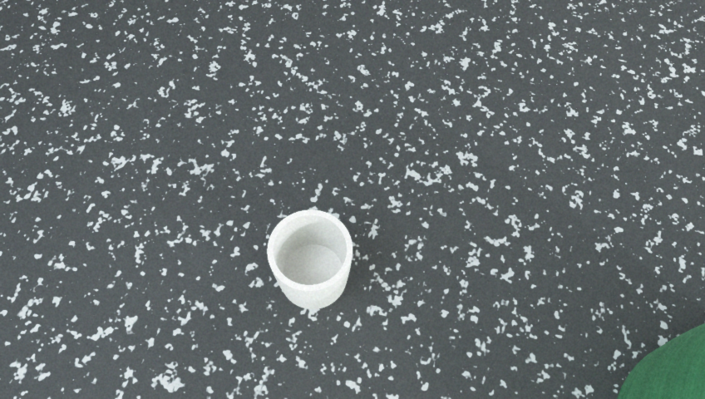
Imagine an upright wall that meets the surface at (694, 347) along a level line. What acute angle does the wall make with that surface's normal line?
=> 87 degrees
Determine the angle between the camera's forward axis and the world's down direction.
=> 24 degrees
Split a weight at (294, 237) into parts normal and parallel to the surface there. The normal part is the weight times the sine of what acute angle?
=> 2 degrees
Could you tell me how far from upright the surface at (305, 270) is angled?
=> 90 degrees
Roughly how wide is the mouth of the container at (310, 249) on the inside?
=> 33 millimetres
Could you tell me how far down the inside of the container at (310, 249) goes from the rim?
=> 38 millimetres
